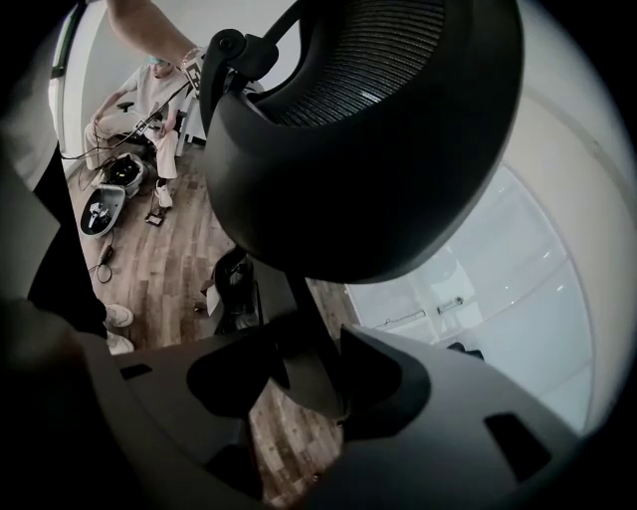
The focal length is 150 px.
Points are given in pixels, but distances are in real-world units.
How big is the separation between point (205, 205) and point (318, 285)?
1.50m

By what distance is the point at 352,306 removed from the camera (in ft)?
6.16

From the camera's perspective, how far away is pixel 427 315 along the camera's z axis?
114.1 centimetres

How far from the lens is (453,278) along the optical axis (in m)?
1.16

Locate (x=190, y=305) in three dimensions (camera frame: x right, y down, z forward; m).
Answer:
(-0.824, 0.339, 0.799)

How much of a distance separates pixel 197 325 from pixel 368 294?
1.68 metres

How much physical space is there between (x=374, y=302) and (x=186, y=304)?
1743 mm

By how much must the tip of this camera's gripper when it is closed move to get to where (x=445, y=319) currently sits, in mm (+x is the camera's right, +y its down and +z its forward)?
(1265, 579, 1017)

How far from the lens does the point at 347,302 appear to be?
187.6 centimetres

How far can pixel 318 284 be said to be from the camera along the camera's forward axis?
5.748 ft

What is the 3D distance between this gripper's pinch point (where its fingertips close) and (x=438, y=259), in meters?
1.73

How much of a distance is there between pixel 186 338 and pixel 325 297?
1355 mm

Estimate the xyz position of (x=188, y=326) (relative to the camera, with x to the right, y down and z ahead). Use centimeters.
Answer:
(-79.6, 45.4, 72.5)

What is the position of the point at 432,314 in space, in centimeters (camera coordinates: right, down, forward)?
(112.0, 57.8, 117.4)

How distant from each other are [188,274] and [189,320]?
32.8cm

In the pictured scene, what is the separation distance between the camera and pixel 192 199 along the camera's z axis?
120.1 centimetres

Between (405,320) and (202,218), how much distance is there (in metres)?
2.15

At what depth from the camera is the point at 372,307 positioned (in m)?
1.60

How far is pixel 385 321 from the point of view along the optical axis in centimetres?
142.3

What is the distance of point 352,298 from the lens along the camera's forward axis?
6.220ft
